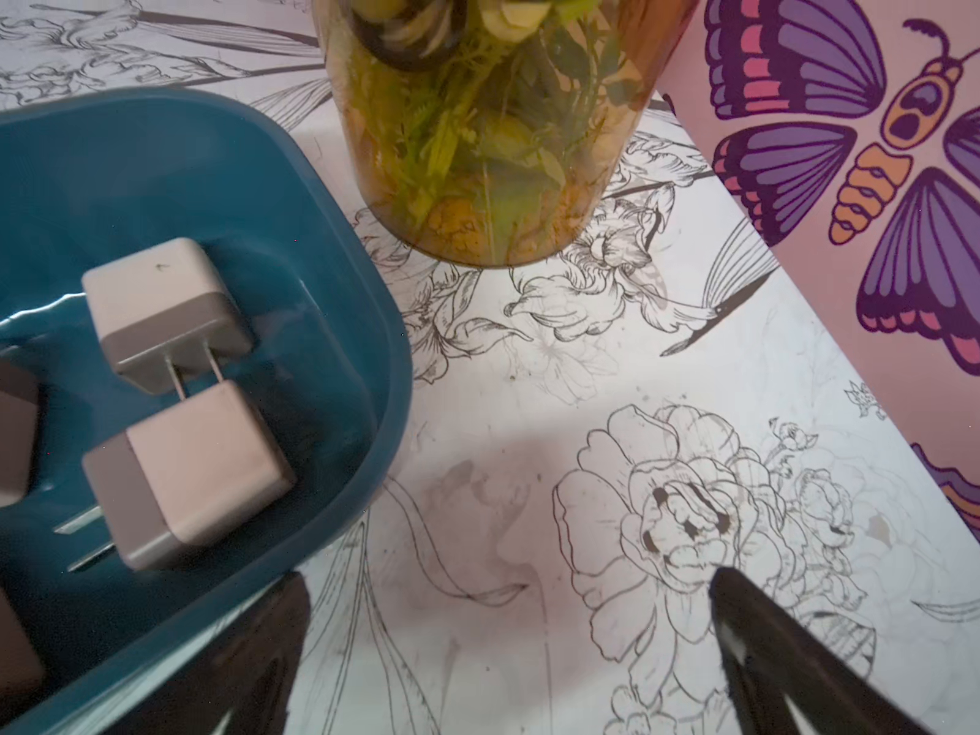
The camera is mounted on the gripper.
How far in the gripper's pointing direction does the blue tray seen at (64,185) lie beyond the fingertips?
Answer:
99 mm.
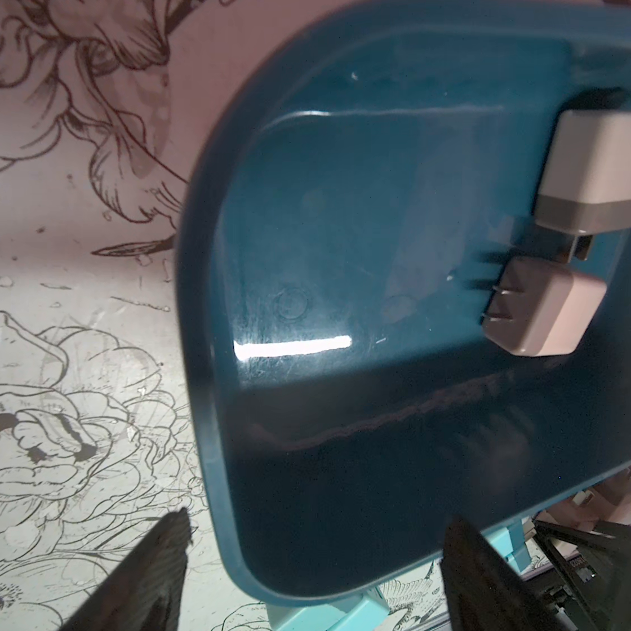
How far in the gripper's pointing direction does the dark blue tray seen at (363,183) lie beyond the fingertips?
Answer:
84 mm.
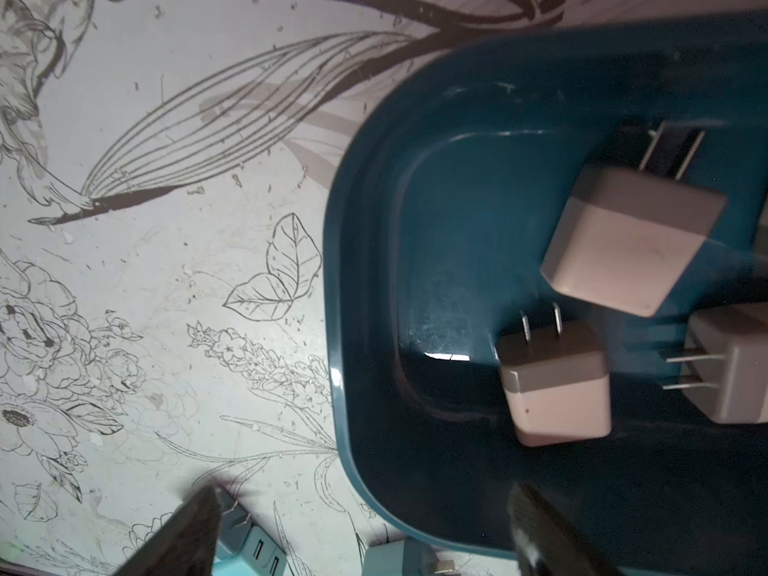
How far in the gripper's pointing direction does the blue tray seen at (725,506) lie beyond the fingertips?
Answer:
38 mm.
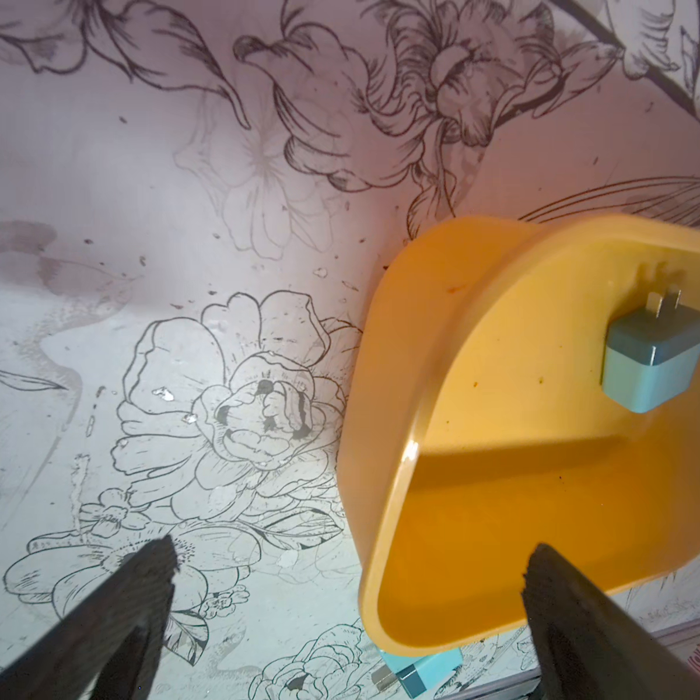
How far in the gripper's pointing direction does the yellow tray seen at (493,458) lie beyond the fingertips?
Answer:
112 mm.
